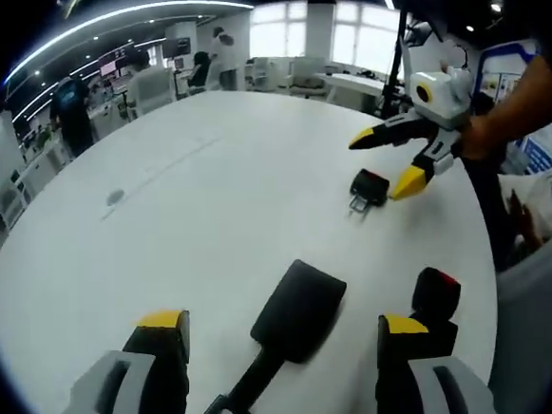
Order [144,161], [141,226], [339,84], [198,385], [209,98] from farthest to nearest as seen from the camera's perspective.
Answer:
[339,84] → [209,98] → [144,161] → [141,226] → [198,385]

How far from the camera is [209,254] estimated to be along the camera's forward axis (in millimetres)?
197

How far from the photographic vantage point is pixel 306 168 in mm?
313

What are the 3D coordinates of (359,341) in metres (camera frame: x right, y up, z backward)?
(0.071, -0.113, -0.132)

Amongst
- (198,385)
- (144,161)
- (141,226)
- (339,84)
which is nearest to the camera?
(198,385)

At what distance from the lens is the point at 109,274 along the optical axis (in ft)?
0.55

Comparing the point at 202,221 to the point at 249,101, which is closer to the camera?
the point at 202,221

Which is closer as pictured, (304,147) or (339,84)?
(304,147)

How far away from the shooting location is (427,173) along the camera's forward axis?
0.583 feet

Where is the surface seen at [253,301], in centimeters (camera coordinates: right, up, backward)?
(-2.0, -8.3, -16.2)

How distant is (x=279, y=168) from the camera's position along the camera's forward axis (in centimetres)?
31.0

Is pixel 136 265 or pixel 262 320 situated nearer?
pixel 262 320

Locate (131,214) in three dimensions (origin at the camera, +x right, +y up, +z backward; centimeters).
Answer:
(-21.0, -0.7, -23.8)

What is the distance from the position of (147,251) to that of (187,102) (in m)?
0.77

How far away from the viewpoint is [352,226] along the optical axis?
0.743 feet

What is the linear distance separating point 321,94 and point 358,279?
9.943 ft

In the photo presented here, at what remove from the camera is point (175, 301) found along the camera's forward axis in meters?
0.16

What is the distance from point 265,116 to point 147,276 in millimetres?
471

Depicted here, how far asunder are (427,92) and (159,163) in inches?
17.71

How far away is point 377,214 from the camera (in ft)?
0.80

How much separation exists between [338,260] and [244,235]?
4.06 inches

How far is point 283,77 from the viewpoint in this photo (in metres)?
3.54

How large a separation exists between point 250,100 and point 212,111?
0.545ft
